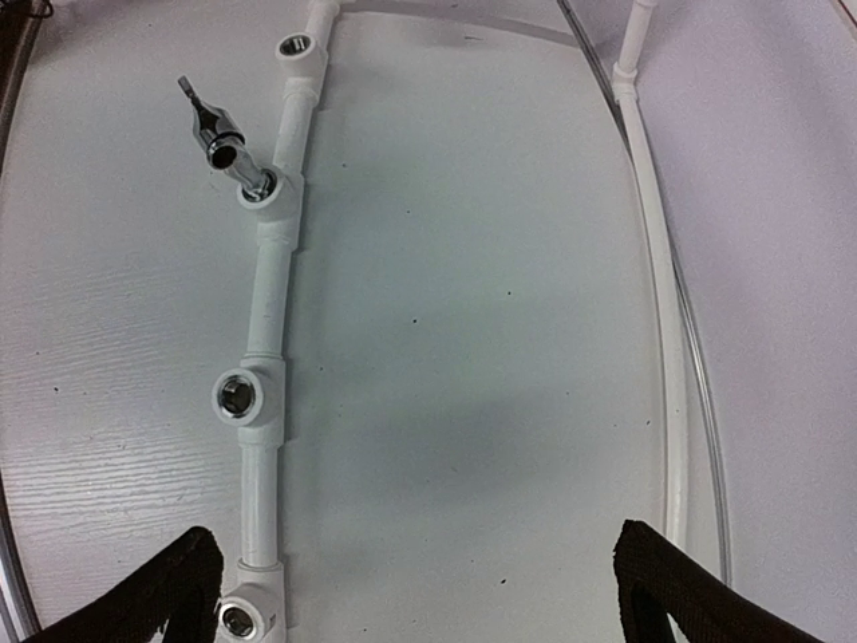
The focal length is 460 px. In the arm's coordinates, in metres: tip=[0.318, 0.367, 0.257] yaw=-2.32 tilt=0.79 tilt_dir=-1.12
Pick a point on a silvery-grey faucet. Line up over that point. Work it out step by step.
Silvery-grey faucet: pixel (218, 134)
Going straight down, the gripper lands at: (305, 473)
Gap right in the image ~ -0.083 m
Gap up in the image ~ 0.214 m
Image right, in the arm's axes = (cos(yaw), sin(yaw)) = (cos(-2.32), sin(-2.32)) = (-0.681, -0.732)
Image up, in the arm's axes = (-sin(yaw), cos(yaw)) = (0.732, -0.681)
Move = gap right * image right + gap up * image up = -0.083 * (-0.681, -0.732) + 0.214 * (0.732, -0.681) = (0.213, -0.085) m
Goal = tip + move = (0.318, 0.367) + (0.213, -0.085) = (0.531, 0.282) m
Length of the move = sqrt(0.213**2 + (-0.085)**2) = 0.229 m
Lined up already (within 0.02 m)? 0.229 >= 0.02, so no
